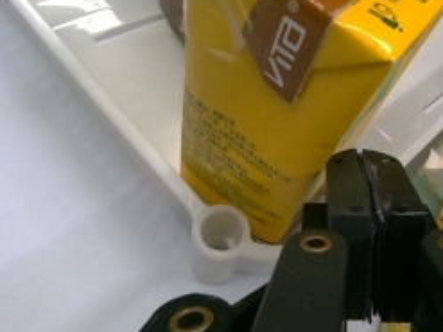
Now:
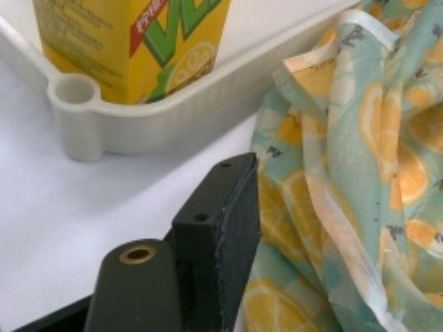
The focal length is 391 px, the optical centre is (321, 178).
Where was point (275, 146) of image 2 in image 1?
hidden
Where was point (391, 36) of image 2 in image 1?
out of view
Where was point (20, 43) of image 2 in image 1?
[160, 169]
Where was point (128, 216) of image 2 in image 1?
out of view
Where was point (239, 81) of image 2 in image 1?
hidden
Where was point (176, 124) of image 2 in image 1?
hidden
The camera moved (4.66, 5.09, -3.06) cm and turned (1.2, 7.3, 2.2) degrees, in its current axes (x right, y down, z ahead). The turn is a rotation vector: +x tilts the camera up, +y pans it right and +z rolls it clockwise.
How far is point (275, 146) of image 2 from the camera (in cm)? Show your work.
Same point in image 1: hidden, so can't triangulate
Depth ≈ 18.7 cm
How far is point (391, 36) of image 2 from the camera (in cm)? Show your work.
Same point in image 1: out of view, so can't triangulate
Depth ≈ 17.0 cm
